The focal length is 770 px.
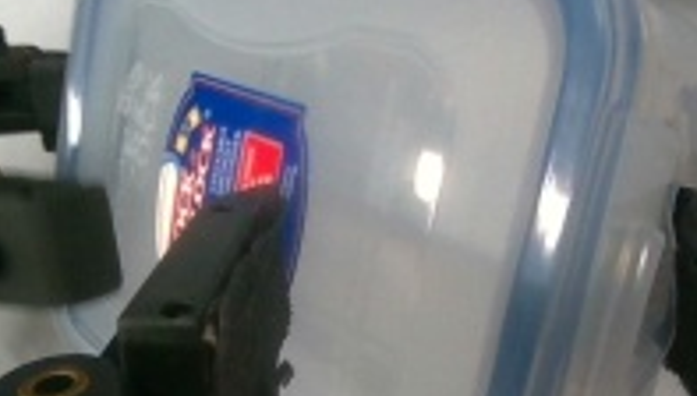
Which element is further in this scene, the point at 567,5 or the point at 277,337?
the point at 277,337

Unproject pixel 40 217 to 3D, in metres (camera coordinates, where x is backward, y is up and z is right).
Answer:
(-0.129, -0.003, -0.050)

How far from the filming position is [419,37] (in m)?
0.08

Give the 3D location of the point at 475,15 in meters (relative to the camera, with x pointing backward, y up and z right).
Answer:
(-0.074, 0.018, 0.012)

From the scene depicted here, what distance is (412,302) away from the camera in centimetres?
7.7

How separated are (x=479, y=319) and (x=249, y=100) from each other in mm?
45

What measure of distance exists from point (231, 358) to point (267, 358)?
1.2 cm

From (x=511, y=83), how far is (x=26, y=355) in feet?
0.85

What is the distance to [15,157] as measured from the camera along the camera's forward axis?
32.1 cm

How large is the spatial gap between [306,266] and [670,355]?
47 mm

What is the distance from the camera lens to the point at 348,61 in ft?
0.28

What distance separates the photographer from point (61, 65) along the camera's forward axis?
185mm

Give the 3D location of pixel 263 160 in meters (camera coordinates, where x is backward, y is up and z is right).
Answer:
(-0.096, 0.005, -0.010)

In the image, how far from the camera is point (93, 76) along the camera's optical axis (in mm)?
152

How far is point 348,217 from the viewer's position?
84mm

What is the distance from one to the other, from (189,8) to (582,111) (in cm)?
7.2

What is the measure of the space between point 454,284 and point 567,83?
0.02m

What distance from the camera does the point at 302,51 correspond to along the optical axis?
93 millimetres

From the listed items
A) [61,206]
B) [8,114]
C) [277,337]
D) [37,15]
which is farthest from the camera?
[37,15]

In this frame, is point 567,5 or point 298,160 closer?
point 567,5

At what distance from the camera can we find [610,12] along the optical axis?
0.211ft

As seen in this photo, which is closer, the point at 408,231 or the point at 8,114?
the point at 408,231

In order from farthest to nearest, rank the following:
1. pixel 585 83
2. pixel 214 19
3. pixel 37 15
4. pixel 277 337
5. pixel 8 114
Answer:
pixel 37 15
pixel 8 114
pixel 214 19
pixel 277 337
pixel 585 83
